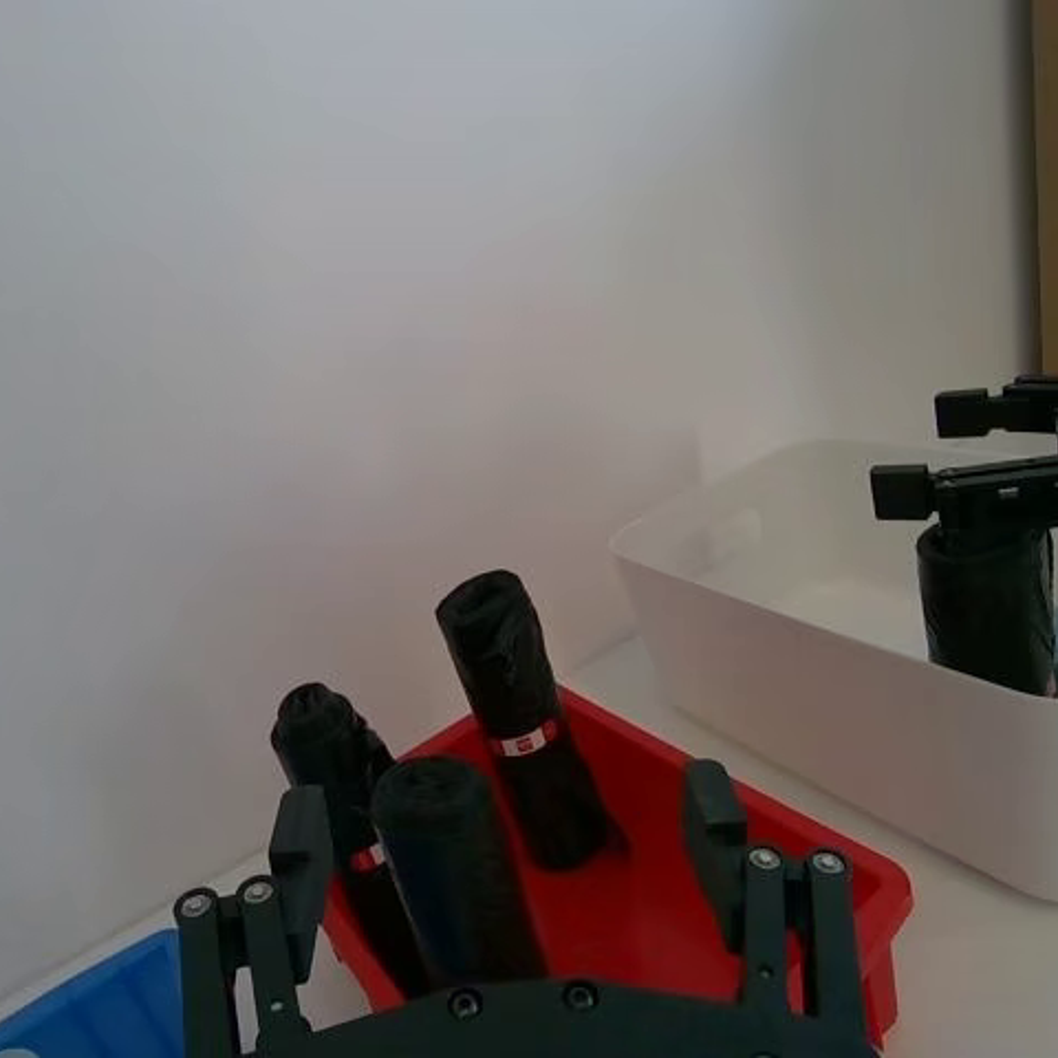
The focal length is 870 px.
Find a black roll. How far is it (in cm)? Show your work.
Pixel: (437, 821)
Edge pixels: (402, 892), (510, 856)
Apparent size = sqrt((510 - 402)**2 + (892 - 856)**2) = 114 px
Actual size ~ 3.8 cm
Distance = focal length * actual size / apparent size = 870 * 3.8 / 114 = 29.0 cm
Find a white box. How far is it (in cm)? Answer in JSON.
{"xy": [1010, 783], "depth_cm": 34.2}
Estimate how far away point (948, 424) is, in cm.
35.5
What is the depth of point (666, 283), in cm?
62.3
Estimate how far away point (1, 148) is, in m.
0.41
